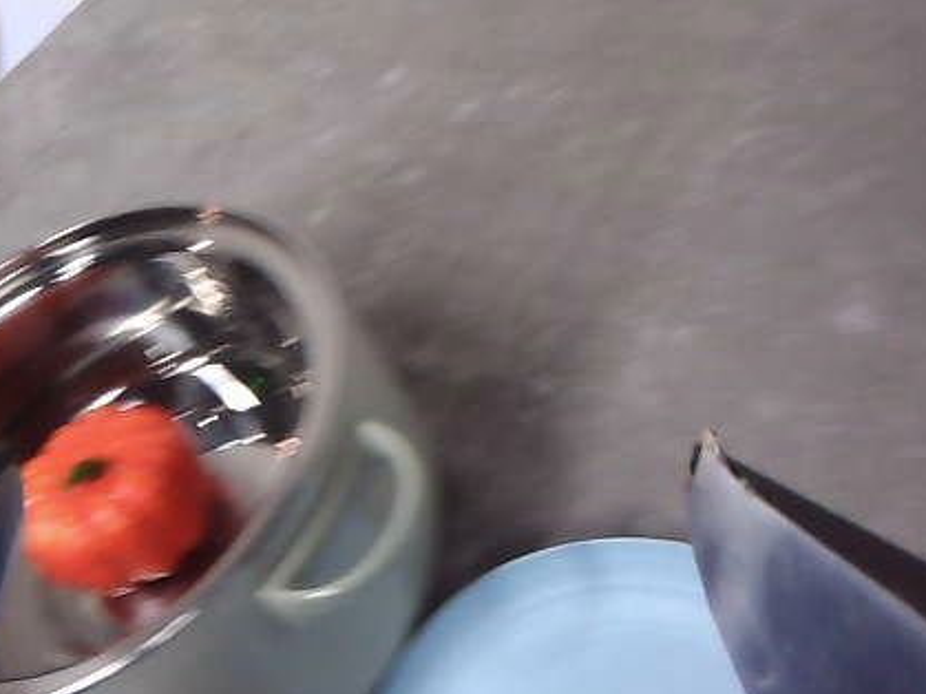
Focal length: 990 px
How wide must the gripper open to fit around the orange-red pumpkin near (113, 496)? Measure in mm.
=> 78
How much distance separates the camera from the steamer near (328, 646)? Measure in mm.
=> 356
